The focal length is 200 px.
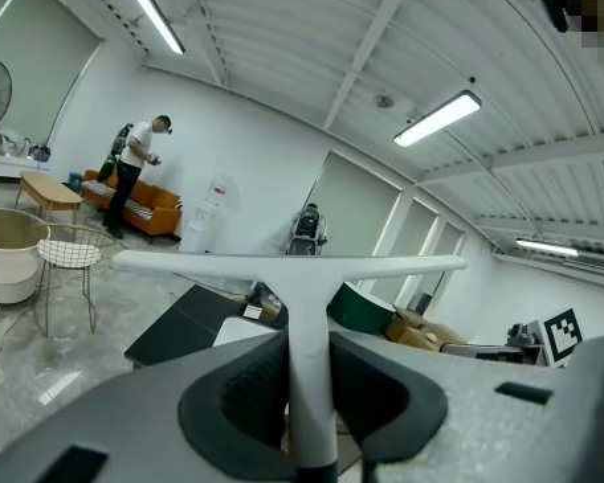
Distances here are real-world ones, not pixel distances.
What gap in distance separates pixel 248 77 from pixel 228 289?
122.42 inches

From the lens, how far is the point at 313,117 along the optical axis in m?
2.79

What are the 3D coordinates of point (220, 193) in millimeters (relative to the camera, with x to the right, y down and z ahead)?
(-1170, -683, 2701)

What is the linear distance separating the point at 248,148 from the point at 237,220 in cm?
115.2

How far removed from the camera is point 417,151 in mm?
2549

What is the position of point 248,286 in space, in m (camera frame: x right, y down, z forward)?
(-0.763, 0.644, 2.757)

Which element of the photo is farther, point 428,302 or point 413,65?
point 428,302

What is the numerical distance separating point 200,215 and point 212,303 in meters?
2.27

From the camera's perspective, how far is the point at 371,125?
2467 millimetres

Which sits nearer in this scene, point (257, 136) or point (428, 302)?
point (257, 136)

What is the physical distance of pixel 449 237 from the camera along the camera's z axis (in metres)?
3.67

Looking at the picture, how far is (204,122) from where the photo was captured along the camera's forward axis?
2757 mm

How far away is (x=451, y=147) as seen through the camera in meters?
2.05

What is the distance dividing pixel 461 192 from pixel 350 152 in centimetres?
210.6

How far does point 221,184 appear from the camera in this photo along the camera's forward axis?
270.1cm

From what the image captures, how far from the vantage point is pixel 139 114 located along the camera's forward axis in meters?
2.53

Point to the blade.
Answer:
(289, 262)

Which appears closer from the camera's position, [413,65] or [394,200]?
[413,65]
